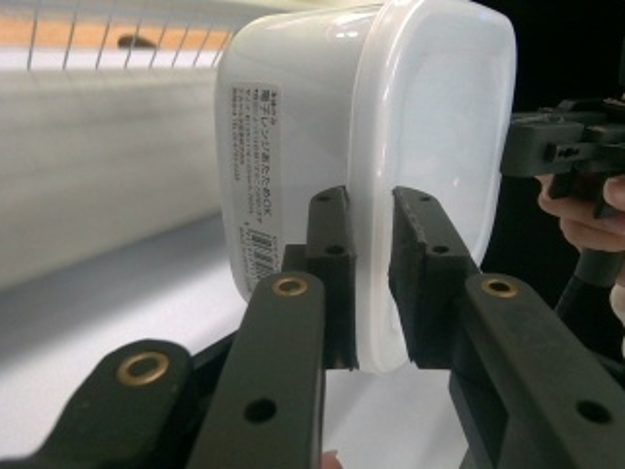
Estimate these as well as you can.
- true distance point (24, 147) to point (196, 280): 14.4 centimetres
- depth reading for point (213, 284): 33.5 centimetres
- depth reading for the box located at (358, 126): 12.0 centimetres
